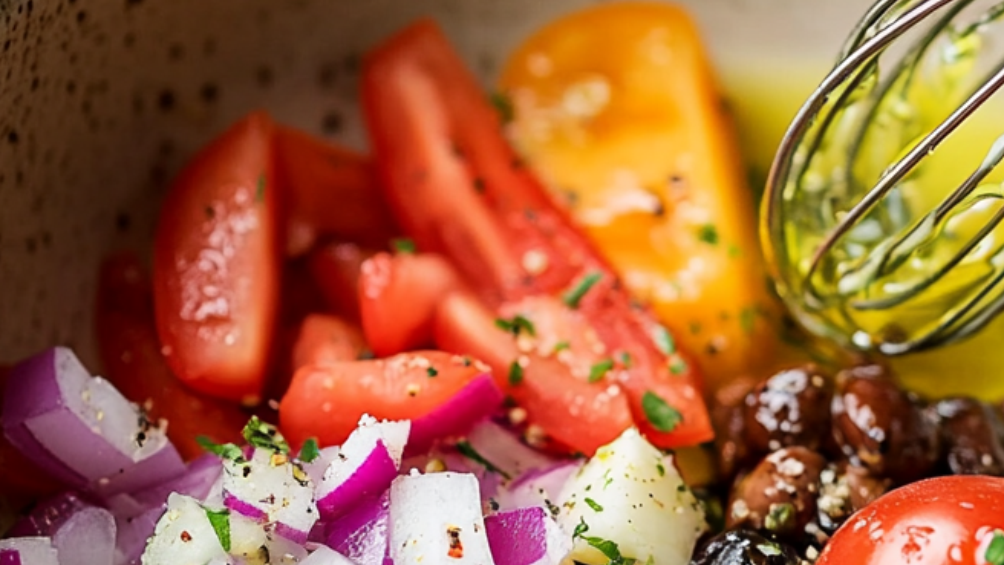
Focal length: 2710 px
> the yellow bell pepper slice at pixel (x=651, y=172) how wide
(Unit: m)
A grasp on the yellow bell pepper slice at pixel (x=651, y=172) requires a jaw opening of about 0.019 m.
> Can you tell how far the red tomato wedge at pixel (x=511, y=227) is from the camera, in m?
The distance from the camera to the red tomato wedge at pixel (x=511, y=227) is 0.285 m.
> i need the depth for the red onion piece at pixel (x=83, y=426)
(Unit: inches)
From where the picture was taken, the red onion piece at pixel (x=83, y=426) is about 9.6 in away.
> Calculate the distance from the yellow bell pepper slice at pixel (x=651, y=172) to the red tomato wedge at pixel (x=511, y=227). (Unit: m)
The distance separating the yellow bell pepper slice at pixel (x=651, y=172) and the red tomato wedge at pixel (x=511, y=227) is roughly 0.017 m.
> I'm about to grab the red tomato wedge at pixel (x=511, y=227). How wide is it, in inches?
The width of the red tomato wedge at pixel (x=511, y=227) is 0.7 in.
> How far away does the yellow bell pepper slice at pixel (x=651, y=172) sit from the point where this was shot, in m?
From where the picture was taken, the yellow bell pepper slice at pixel (x=651, y=172) is about 0.291 m away.
